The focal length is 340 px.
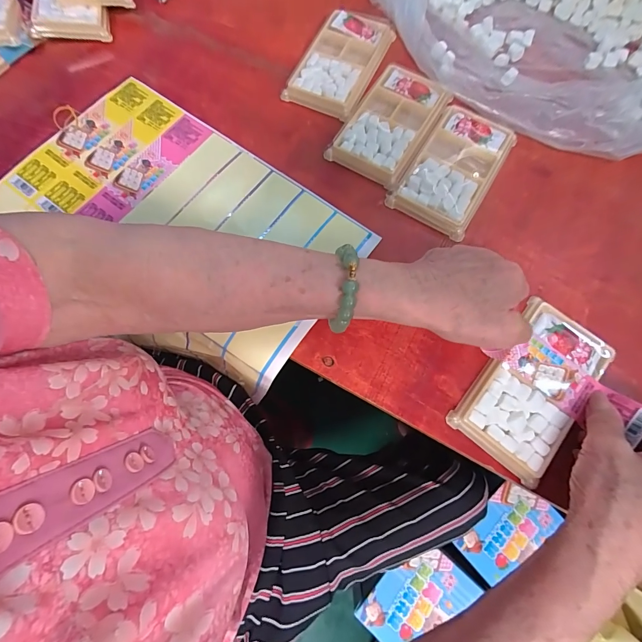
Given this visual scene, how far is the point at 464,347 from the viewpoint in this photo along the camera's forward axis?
0.292m

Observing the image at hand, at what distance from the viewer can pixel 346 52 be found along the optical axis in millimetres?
384

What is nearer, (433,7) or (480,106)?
(480,106)

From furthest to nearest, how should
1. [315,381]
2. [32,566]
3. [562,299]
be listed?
[315,381] → [562,299] → [32,566]

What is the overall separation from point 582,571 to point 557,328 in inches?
6.86

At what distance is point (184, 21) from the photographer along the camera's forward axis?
16.25 inches

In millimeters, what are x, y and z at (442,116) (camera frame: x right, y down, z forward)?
(126, -213, 356)

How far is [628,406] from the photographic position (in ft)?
0.828

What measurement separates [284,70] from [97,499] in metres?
0.437

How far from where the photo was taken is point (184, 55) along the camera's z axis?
0.382 m

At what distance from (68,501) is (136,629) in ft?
0.237

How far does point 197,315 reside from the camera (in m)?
0.211

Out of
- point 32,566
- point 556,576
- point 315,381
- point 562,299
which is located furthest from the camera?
point 315,381

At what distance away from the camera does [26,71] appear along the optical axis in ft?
1.301

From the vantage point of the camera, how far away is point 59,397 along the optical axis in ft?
0.662

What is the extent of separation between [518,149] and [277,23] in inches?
12.26

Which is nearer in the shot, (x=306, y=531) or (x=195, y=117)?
(x=195, y=117)

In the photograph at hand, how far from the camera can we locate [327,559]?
404mm

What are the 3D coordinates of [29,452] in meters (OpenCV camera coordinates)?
(-0.143, 0.064, 0.168)

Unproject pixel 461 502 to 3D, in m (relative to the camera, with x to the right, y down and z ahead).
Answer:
(0.185, 0.239, 0.452)

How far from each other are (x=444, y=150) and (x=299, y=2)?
0.870ft

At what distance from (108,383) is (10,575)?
0.360 feet
